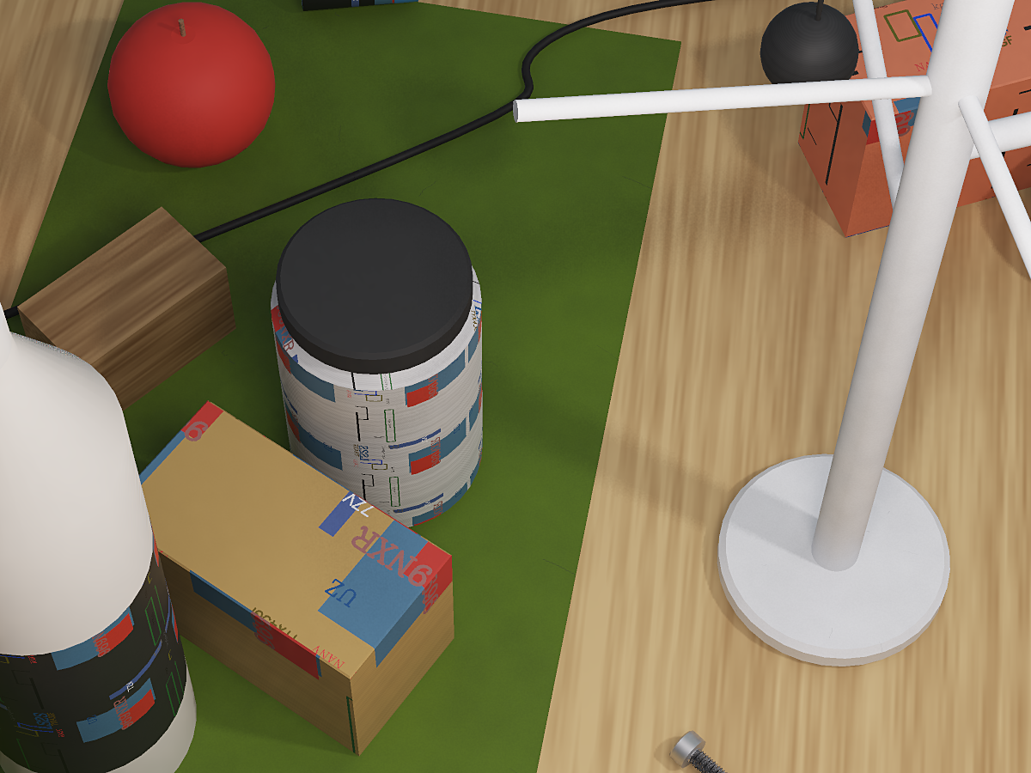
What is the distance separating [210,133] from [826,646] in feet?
1.25

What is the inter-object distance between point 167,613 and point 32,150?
1.145 ft

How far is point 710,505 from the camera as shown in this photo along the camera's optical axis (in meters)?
1.08

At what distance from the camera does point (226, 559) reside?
0.97 metres

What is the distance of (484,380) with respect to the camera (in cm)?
111.1

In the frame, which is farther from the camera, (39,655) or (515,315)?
(515,315)

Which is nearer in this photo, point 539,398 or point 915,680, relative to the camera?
point 915,680

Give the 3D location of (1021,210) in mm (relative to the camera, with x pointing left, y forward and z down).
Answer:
(-158, 735, -55)

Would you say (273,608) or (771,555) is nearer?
(273,608)

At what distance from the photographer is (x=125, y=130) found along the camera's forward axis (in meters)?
1.15

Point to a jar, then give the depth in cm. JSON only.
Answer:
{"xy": [382, 355], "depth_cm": 94.7}

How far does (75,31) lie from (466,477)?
0.35 m

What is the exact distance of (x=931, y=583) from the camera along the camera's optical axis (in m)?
1.04

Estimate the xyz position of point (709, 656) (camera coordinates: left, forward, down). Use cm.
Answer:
(-8.6, 103.7, 12.0)

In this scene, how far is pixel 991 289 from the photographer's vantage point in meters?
1.14

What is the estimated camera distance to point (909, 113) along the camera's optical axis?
3.564 feet

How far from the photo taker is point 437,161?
1180 millimetres

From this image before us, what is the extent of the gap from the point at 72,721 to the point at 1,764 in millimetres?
99

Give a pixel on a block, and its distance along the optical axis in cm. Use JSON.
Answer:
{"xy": [137, 307], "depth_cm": 107.0}
